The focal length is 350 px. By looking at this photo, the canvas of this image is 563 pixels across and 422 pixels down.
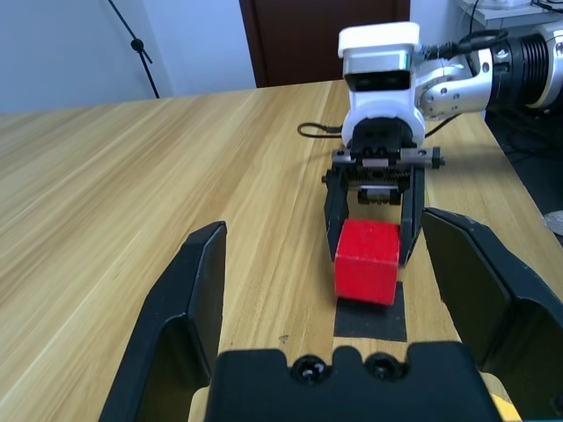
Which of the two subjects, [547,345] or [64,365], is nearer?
[547,345]

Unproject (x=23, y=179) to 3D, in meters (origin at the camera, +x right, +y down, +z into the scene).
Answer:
(-0.402, -0.049, 0.522)

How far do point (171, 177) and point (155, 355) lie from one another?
0.42m

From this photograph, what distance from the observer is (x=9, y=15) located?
119.6 cm

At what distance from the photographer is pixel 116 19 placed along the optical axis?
65.96 inches

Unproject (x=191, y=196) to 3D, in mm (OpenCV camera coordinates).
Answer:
(-113, -19, 415)

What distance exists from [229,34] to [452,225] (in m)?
1.99

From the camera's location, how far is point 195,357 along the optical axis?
7.9 cm

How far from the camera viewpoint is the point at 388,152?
255mm

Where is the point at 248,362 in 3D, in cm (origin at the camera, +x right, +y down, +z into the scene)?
(-0.6, 2.5, 5.7)

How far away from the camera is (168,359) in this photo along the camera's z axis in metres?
0.07

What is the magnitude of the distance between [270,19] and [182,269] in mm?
1859

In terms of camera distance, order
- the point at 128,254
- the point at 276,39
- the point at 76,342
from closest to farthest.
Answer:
the point at 76,342 < the point at 128,254 < the point at 276,39

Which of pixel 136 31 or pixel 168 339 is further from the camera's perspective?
pixel 136 31

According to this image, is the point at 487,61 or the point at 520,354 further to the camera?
the point at 487,61

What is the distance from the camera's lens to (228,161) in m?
0.47

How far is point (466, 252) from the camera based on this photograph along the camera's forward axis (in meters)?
0.09

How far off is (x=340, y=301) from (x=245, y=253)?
102 mm

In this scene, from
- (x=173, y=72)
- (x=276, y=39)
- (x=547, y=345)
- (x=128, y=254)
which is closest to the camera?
(x=547, y=345)

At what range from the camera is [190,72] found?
2035mm

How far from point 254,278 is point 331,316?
2.97 inches

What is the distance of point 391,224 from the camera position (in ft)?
0.83

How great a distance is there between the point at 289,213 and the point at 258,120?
10.37 inches
